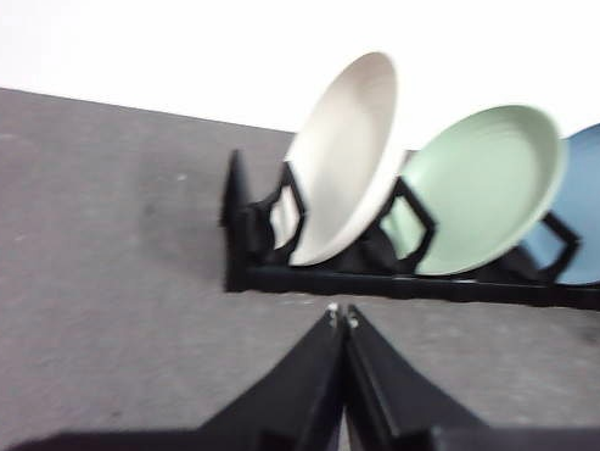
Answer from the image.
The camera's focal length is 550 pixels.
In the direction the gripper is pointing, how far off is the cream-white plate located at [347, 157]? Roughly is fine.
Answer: 0.37 metres
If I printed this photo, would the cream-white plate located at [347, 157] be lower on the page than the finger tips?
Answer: no
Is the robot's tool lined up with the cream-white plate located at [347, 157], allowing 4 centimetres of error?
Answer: no
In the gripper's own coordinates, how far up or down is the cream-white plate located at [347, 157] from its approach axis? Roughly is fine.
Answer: down by 0.06 metres
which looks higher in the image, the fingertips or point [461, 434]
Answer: the fingertips
